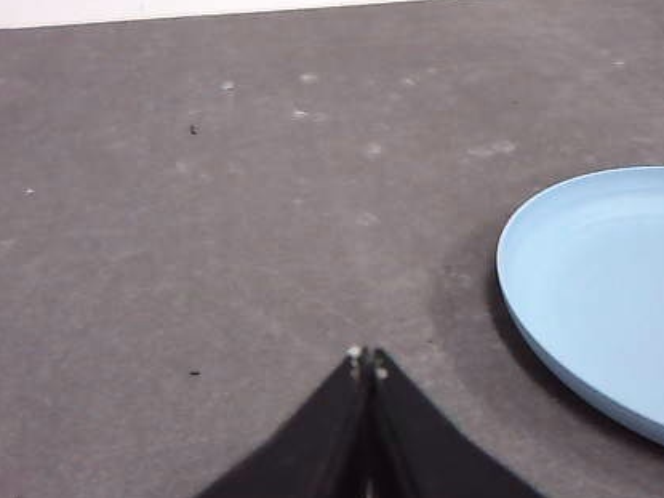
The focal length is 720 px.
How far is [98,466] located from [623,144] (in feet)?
1.220

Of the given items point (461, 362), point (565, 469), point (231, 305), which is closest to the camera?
point (565, 469)

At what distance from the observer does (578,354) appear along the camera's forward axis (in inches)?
11.84

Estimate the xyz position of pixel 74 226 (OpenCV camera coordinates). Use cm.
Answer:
(-14.1, -1.3, 40.8)

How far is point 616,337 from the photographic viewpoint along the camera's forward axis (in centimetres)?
30.8

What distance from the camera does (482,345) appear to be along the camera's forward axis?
1.034 feet

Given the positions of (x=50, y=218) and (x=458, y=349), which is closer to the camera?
(x=458, y=349)

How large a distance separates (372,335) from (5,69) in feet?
1.513

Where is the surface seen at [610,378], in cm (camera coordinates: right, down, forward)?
(11.2, 5.2, 28.9)

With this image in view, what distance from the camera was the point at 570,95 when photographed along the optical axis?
21.39 inches

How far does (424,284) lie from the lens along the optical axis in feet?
1.161

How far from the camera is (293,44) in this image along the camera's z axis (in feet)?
2.177

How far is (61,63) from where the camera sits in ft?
2.078

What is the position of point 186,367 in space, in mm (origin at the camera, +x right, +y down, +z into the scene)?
(-61, 50, 311)

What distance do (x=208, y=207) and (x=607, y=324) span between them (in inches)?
8.91

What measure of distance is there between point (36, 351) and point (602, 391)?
233 millimetres

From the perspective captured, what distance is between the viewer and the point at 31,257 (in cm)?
38.3

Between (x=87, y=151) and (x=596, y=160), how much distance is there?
0.331m

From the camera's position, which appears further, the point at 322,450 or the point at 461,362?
the point at 461,362

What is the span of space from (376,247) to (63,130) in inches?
10.36

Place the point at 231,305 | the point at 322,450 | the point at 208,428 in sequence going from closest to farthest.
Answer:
1. the point at 322,450
2. the point at 208,428
3. the point at 231,305

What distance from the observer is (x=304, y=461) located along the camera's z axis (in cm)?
9.1
